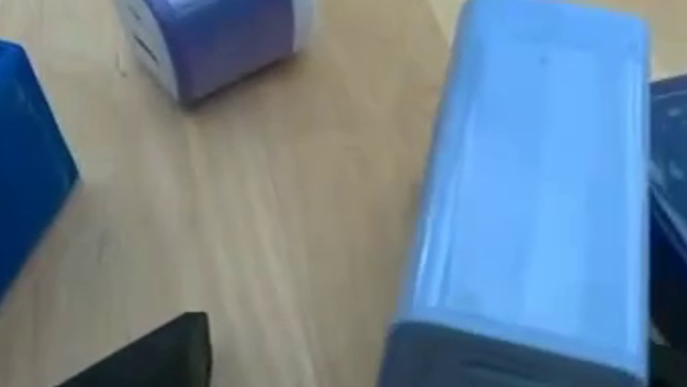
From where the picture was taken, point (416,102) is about 147 millimetres away.
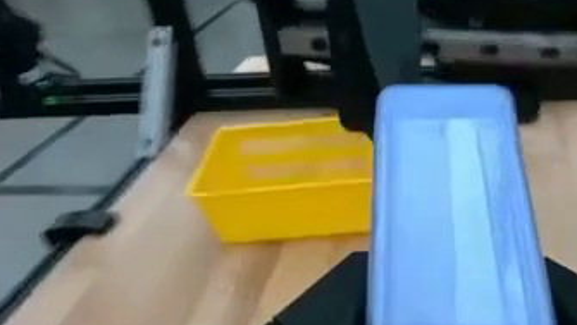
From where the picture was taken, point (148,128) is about 643 millimetres away.
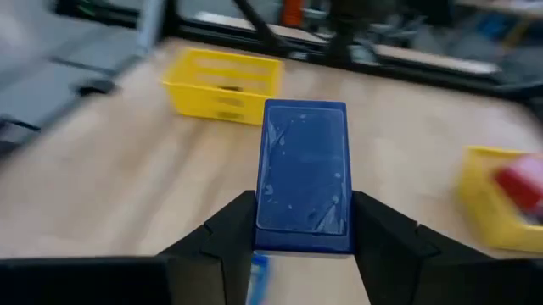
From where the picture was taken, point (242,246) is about 78 millimetres away.
